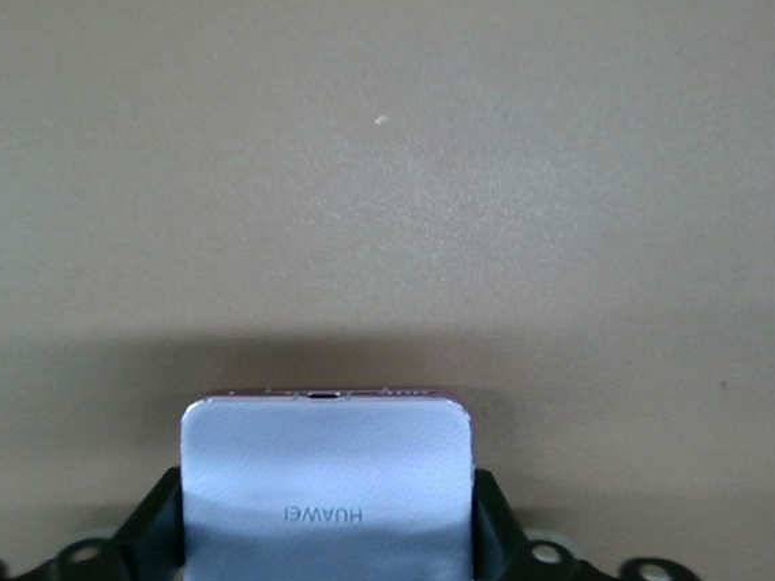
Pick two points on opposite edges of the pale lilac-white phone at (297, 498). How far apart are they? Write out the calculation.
Actual size: about 7.1 cm
Edge pixels: (183, 498), (471, 498)
Apparent size = 471 - 183 = 288 px
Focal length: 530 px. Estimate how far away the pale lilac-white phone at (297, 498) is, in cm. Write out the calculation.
Distance = focal length * actual size / apparent size = 530 * 7.1 / 288 = 13.1 cm
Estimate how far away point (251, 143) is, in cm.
14.5
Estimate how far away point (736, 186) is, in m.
0.144
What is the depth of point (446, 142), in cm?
14.5
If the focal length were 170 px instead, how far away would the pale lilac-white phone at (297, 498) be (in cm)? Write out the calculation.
Distance = focal length * actual size / apparent size = 170 * 7.1 / 288 = 4.2 cm
